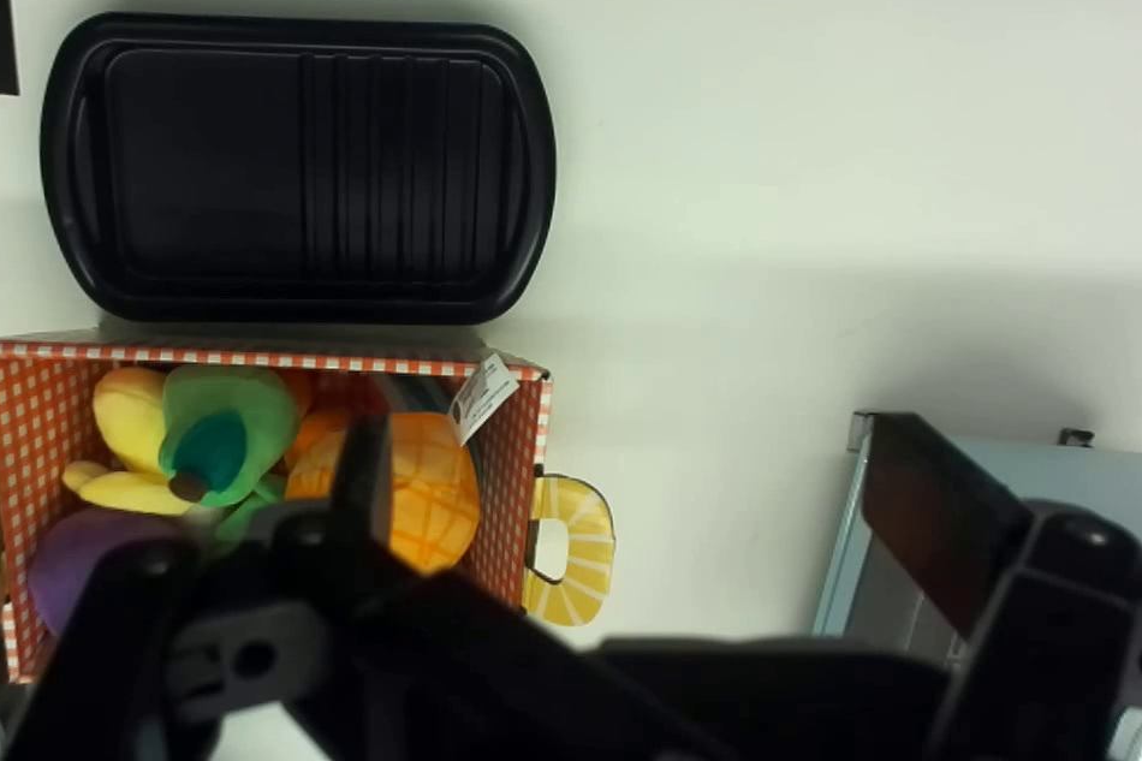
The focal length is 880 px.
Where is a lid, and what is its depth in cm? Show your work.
Position in the image: (298, 167)
Opposite edges: (42, 166), (554, 171)
Apparent span = sqrt((554 - 42)**2 + (171 - 166)**2) = 512 px
Physical span ~ 25.8 cm
Depth = focal length * physical span / apparent span = 880 * 25.8 / 512 = 44.3 cm
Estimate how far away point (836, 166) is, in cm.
48.3
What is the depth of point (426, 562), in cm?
39.1
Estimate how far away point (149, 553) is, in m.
0.11
